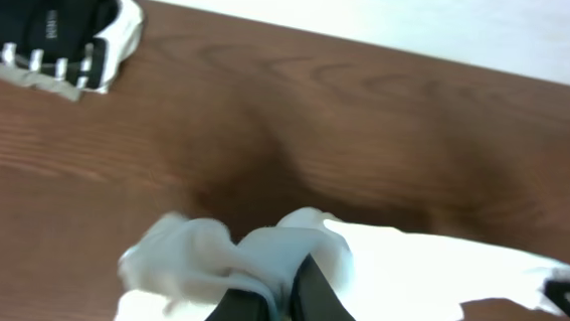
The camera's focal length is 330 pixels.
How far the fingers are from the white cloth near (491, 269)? The white cloth near (491, 269) is 37.0 centimetres away.
